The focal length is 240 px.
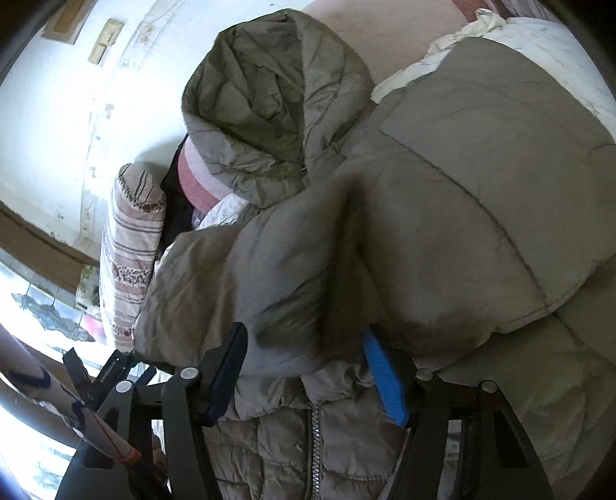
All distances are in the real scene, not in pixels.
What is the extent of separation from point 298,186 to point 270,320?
0.595 feet

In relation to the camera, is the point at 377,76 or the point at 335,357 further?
the point at 377,76

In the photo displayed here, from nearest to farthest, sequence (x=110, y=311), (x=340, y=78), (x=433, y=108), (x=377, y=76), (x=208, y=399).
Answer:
(x=208, y=399) < (x=433, y=108) < (x=340, y=78) < (x=377, y=76) < (x=110, y=311)

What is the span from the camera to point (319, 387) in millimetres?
127

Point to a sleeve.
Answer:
[277, 300]

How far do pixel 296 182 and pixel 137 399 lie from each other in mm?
256

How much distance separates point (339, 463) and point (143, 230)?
0.667 metres

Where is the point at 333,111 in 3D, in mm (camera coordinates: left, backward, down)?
(-32, -226, -175)

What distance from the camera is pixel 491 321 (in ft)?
0.266

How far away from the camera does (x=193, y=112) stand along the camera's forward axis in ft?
0.836

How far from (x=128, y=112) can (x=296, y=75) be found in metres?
0.634

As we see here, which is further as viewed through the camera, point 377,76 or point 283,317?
point 377,76

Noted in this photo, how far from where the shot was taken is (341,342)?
0.125 meters

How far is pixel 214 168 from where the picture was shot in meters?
0.319

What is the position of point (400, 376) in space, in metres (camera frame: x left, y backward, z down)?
(-0.034, -0.074, 0.040)

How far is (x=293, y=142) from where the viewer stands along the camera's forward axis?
32.8 centimetres

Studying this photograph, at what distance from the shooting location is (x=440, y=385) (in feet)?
0.214

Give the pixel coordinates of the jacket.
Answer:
(462, 200)

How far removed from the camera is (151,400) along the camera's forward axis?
61 mm
